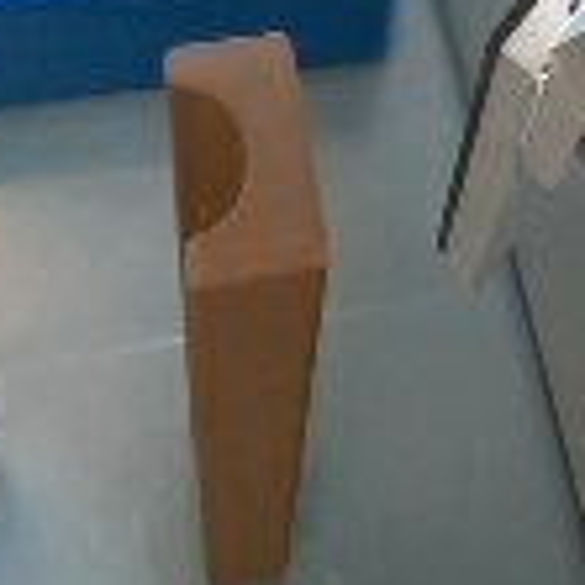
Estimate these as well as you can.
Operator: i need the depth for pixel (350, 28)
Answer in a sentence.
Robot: In this image, the depth of pixel (350, 28) is roughly 36.7cm.
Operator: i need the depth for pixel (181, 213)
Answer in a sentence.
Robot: In this image, the depth of pixel (181, 213) is roughly 20.8cm.
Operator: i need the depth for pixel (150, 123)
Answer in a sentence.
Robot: In this image, the depth of pixel (150, 123) is roughly 36.2cm.
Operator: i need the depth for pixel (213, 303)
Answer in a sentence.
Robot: In this image, the depth of pixel (213, 303) is roughly 16.2cm.
